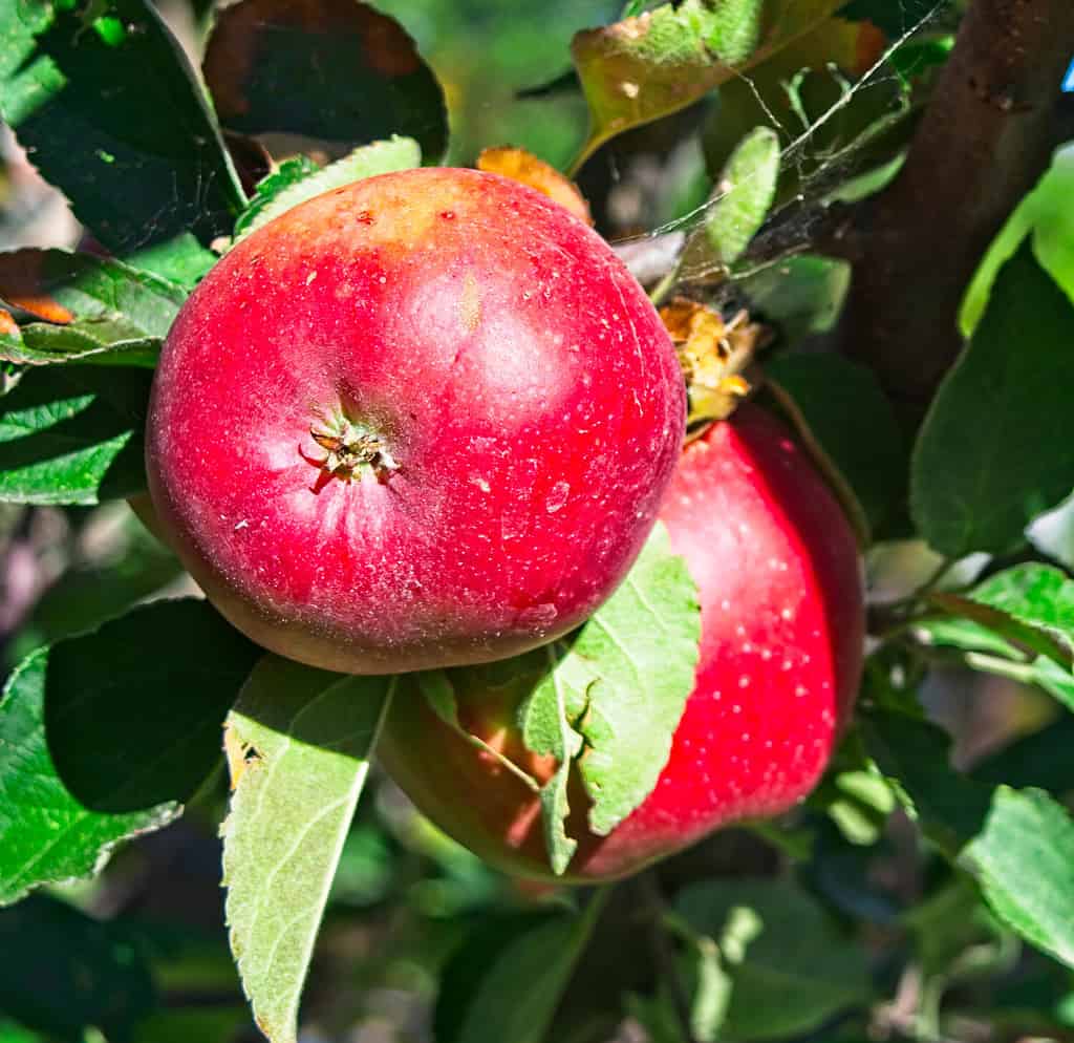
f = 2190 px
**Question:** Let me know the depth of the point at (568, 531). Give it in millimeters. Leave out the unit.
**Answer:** 307

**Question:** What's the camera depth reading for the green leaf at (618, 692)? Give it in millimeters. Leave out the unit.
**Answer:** 336

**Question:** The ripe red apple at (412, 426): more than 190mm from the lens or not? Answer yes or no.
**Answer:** Yes.

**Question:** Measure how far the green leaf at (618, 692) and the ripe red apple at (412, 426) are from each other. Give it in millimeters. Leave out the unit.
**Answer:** 60

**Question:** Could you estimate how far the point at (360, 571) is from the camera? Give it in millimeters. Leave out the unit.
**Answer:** 304

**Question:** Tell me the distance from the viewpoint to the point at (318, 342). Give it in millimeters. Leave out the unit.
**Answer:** 302

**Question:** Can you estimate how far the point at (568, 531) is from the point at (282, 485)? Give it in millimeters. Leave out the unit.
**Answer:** 40

